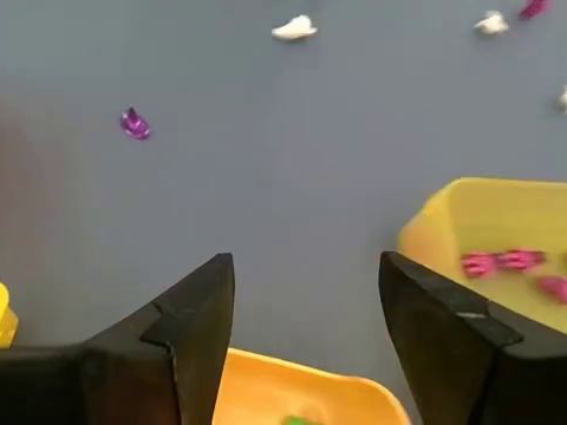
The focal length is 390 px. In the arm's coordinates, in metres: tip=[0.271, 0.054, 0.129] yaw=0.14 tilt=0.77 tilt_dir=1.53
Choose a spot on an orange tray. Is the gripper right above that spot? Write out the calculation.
Orange tray: at (295, 396)
Spot straight below the gripper: (249, 326)
Offset right in the picture ~ 0.027 m
Offset up in the picture ~ -0.038 m
Picture right, in the arm's axes = (cos(yaw), sin(yaw)) = (cos(0.14), sin(0.14)) = (0.990, 0.140)
Picture up, in the arm's axes = (-sin(yaw), cos(yaw)) = (-0.140, 0.990)
Move = offset right * picture right + offset up * picture up = 0.027 * (0.990, 0.140) + (-0.038) * (-0.140, 0.990) = (0.032, -0.034) m
Goal = tip + move = (0.271, 0.054) + (0.032, -0.034) = (0.303, 0.020) m
Distance to move = sqrt(0.032**2 + (-0.034)**2) = 0.047 m
Lined up (within 0.02 m)? 0.047 >= 0.02, so no
